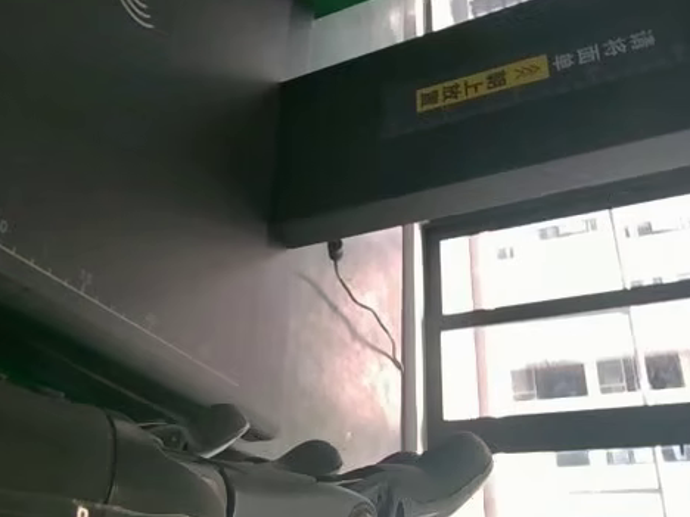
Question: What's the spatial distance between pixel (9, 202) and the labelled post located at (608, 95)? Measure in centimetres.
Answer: 33.3 cm

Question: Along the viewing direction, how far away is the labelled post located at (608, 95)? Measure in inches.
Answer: 15.4 in

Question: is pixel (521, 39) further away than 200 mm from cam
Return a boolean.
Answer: true

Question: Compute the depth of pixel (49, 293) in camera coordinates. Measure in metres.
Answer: 0.262 m

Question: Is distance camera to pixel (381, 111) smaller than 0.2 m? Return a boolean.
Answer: false

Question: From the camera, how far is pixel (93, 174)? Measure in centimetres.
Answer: 30.3 cm

